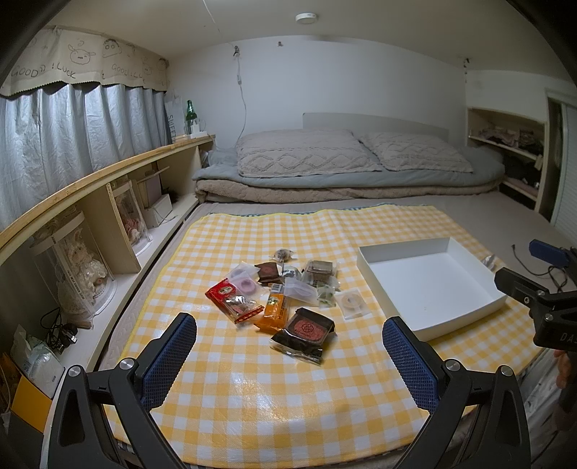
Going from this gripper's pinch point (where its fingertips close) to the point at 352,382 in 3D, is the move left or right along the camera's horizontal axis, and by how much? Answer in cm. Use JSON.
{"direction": "right", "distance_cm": 9.7}

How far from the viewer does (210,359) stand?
365mm

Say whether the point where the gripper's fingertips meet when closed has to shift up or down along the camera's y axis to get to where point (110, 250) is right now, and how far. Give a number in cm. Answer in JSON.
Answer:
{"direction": "up", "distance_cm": 4.6}

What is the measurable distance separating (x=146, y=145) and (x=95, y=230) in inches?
33.63

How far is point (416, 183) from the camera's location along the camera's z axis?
1109 millimetres

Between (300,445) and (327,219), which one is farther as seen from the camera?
(327,219)

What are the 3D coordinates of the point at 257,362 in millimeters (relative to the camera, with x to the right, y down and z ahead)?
(-53, 178, 357)

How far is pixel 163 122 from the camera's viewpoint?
123.7 cm

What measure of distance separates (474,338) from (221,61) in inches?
71.49

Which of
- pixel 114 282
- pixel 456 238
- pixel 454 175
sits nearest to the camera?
pixel 114 282

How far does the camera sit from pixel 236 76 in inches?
46.51

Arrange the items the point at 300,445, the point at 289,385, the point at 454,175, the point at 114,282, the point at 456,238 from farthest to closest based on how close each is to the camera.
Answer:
the point at 454,175, the point at 456,238, the point at 114,282, the point at 289,385, the point at 300,445

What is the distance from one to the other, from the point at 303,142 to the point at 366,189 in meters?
0.446

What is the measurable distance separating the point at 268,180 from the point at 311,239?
19.96 inches

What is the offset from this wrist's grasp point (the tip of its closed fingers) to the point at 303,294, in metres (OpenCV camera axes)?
(0.029, 0.050, 0.355)

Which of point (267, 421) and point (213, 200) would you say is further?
point (213, 200)

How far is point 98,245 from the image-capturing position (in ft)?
1.777

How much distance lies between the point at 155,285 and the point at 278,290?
0.333 m

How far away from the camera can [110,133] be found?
2.508 ft

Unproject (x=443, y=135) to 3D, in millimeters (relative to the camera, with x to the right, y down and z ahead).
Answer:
(1233, -948, 1399)

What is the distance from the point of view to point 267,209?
1.046 metres

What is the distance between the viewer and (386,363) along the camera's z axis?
13.38 inches

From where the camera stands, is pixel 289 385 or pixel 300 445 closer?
pixel 300 445

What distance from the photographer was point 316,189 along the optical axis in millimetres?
1124

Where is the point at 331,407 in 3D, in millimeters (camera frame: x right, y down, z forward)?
(60, 219, 282)

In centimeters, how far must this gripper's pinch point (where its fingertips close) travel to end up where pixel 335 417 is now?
24.5

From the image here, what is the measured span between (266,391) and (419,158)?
4.564 ft
